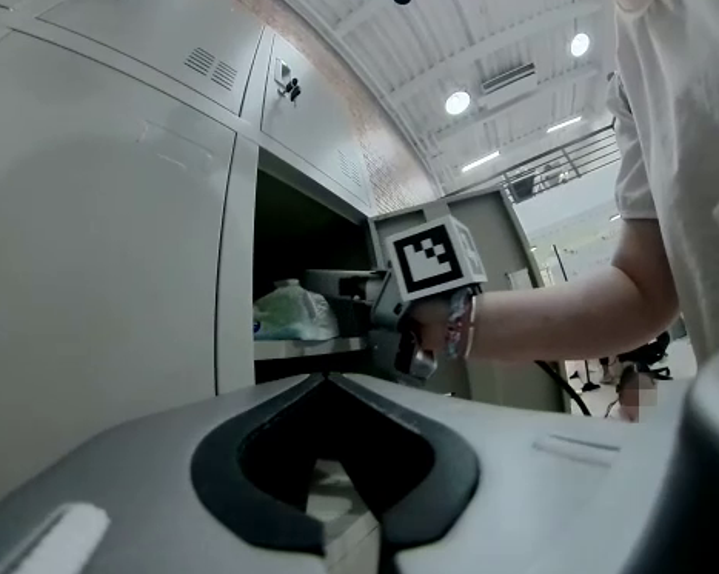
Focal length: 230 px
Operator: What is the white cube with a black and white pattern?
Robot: It is a cube with a fiducial marker printed on it.
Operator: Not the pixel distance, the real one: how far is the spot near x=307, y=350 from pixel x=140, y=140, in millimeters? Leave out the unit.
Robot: 269
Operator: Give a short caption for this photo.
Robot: Reaching into an open metal locker
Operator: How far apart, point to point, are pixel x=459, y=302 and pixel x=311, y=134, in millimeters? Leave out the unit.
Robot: 338
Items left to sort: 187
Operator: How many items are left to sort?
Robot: 187 items
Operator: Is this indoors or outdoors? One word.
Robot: Indoors
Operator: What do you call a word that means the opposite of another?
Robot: An antonym
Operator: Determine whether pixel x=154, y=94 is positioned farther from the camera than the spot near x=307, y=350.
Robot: No.
